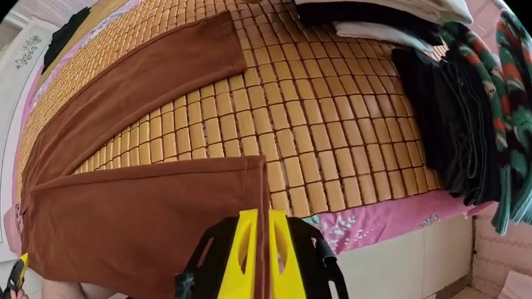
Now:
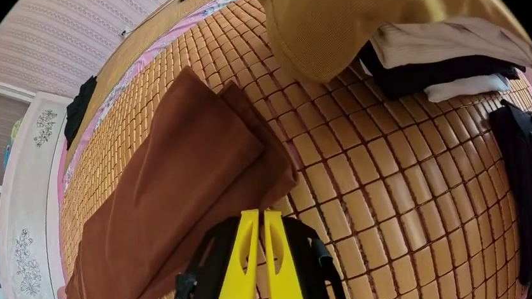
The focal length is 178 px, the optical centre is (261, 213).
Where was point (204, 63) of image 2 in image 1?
[197, 2]
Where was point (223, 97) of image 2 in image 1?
[200, 24]
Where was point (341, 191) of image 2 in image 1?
[262, 80]
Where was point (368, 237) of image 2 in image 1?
[276, 108]
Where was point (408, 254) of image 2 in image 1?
[308, 125]
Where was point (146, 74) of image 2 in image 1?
[146, 4]
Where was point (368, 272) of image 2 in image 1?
[273, 132]
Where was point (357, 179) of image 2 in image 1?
[276, 74]
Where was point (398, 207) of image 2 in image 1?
[303, 94]
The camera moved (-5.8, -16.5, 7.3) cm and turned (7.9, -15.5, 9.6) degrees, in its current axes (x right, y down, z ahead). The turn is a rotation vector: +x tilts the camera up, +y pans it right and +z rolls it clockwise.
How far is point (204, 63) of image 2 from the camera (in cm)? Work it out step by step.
Same point in image 1: (197, 2)
Lens distortion: too large to triangulate
Depth by eye ≈ 31.6 cm
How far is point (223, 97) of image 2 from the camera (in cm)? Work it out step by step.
Same point in image 1: (200, 24)
Lens distortion: too large to triangulate
Depth by eye ≈ 27.5 cm
